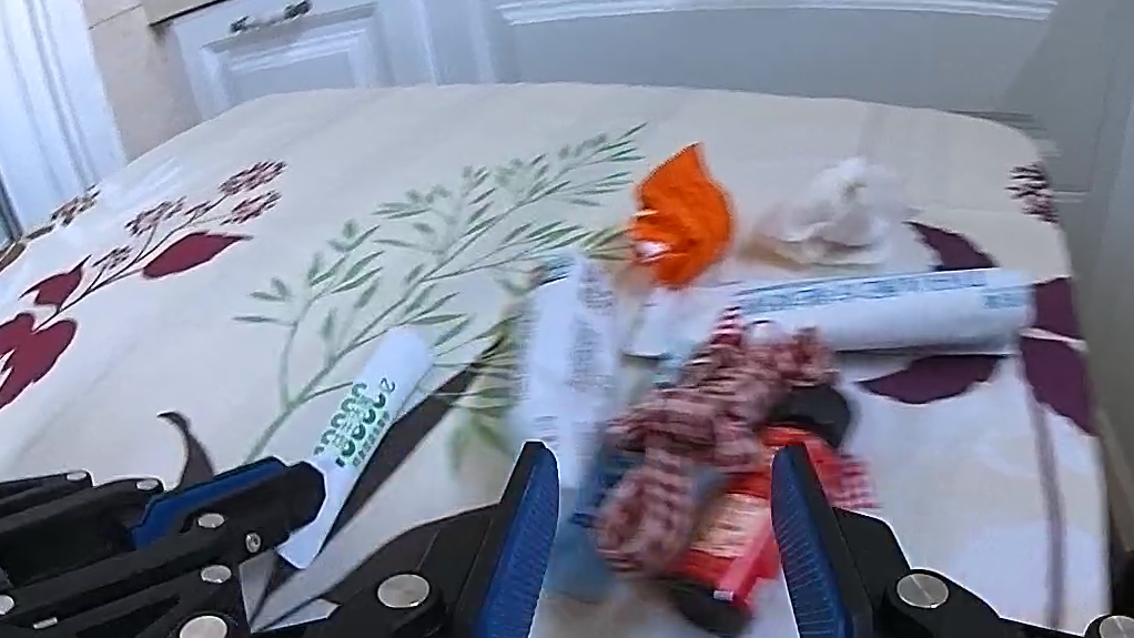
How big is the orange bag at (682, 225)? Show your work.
Actual span: about 4.5 cm
Opposite edges: (646, 177), (712, 264)
Apparent span = sqrt((712 - 646)^2 + (264 - 177)^2) = 109 px
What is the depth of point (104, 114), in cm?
61.5
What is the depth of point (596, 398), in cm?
18.9
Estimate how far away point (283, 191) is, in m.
0.40
